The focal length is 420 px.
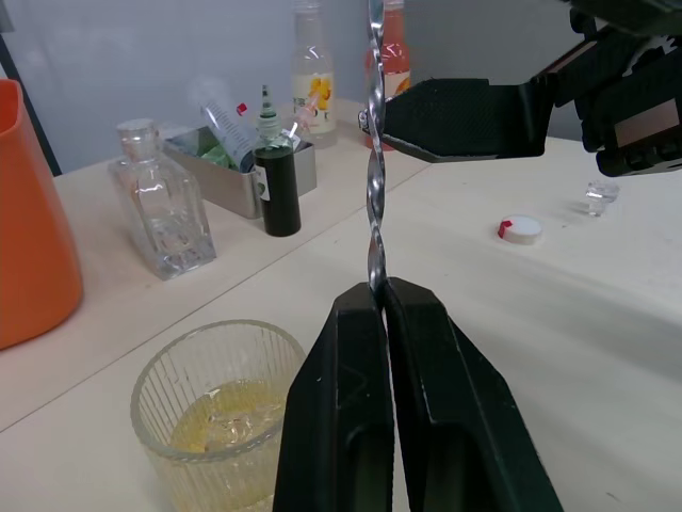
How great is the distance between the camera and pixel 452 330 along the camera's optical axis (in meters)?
0.07

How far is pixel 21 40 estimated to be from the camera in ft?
1.93

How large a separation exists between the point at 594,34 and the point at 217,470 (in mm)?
201

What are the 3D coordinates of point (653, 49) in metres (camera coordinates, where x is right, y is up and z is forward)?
(0.098, 0.063, 0.129)

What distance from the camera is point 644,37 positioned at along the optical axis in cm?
13.0

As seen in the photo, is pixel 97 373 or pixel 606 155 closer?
pixel 606 155

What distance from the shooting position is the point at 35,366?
30.4 centimetres

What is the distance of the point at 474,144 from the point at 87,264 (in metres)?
0.39

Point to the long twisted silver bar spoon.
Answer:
[373,160]

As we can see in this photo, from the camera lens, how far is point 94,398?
10.89 inches

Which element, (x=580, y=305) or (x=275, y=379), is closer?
(x=275, y=379)

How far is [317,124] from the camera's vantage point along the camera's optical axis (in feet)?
1.97

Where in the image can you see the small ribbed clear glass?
(218, 411)

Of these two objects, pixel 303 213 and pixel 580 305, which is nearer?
pixel 580 305

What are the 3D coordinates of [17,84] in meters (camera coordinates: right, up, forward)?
(-0.274, 0.145, 0.361)

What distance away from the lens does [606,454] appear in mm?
226

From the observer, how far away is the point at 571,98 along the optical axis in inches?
5.97

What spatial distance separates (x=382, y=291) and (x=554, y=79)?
121 millimetres

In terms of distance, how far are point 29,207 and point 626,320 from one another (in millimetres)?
431
